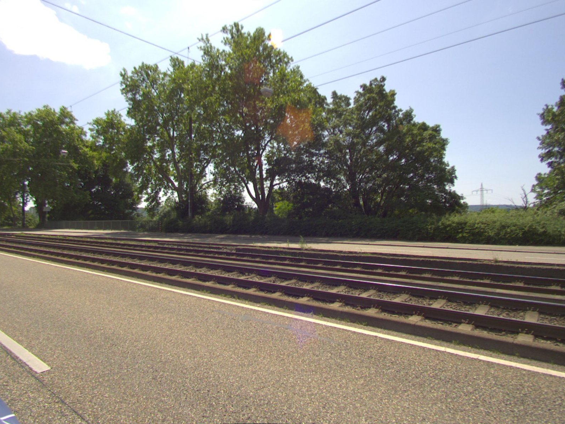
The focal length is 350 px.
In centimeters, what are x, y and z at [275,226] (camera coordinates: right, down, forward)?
(-55, 108, 2732)

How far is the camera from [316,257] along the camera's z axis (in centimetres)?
1283

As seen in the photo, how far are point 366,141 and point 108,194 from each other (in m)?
59.3

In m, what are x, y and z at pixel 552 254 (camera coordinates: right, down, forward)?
(11.03, 1.70, 15.25)

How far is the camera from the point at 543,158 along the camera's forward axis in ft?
77.4

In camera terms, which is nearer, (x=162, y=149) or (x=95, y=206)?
(x=162, y=149)

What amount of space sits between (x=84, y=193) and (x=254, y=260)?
60.6 metres

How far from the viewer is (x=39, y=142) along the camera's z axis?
2217 inches

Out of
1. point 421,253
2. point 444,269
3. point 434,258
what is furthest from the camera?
point 421,253

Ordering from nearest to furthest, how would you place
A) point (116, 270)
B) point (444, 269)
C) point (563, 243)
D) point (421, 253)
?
point (444, 269) < point (116, 270) < point (421, 253) < point (563, 243)

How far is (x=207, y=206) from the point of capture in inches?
1463

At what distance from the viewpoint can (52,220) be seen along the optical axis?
6249 centimetres

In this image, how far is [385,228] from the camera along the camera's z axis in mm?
22525

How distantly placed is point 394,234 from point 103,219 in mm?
64278

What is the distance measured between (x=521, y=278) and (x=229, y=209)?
26950 mm

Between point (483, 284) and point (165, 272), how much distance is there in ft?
29.4

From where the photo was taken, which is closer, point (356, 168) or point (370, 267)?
point (370, 267)

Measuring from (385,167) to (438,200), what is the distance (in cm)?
514

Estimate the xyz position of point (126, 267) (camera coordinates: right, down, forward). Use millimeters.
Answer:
(-5735, 1973, 12599)

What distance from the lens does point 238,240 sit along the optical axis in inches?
1009

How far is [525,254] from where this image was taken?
1532 cm

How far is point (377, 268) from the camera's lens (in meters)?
11.5

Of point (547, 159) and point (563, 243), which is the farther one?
point (547, 159)
